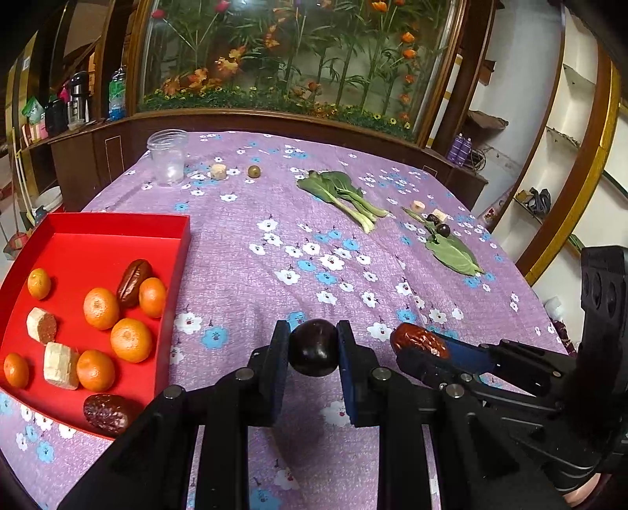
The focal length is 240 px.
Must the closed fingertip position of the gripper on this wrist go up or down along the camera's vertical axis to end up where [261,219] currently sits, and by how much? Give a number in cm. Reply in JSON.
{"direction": "up", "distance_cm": 9.6}

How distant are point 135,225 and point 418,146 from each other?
160.2 centimetres

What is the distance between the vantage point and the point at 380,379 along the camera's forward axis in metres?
0.074

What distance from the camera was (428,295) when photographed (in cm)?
28.7

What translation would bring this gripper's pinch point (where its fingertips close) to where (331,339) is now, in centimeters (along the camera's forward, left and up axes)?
(-2.2, -0.9, 0.0)

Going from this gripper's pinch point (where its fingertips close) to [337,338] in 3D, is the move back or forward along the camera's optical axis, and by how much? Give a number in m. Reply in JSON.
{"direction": "back", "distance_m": 0.019}

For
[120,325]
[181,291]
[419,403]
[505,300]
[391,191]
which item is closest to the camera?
[419,403]

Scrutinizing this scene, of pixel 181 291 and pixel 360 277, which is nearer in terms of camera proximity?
pixel 181 291

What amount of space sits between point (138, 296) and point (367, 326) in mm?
221

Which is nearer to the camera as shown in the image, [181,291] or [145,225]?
[181,291]

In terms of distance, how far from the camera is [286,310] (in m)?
0.223

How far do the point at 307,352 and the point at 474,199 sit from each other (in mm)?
1914

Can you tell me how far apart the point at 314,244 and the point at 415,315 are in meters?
0.149

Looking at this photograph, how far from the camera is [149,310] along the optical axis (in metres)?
0.164

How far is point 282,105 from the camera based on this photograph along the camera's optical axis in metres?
1.120

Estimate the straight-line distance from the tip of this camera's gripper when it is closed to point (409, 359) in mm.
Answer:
63

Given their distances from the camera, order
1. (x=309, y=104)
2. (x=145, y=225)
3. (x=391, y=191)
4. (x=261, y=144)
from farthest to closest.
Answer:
(x=309, y=104)
(x=261, y=144)
(x=391, y=191)
(x=145, y=225)

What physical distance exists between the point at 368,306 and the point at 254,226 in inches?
6.98

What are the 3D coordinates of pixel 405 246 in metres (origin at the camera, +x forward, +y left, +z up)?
(0.340, -0.137, 0.026)

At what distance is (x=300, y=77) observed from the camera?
103.6 cm

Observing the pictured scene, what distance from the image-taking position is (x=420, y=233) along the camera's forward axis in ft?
1.329

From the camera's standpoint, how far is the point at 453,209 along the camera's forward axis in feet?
1.809

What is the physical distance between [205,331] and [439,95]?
1684 millimetres

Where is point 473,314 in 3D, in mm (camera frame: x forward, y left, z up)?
(278, -224, -71)

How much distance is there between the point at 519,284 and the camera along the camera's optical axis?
370mm

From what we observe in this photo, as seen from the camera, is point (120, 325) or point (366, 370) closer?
point (366, 370)

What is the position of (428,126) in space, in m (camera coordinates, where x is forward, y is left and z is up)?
(1.245, -0.741, 0.894)
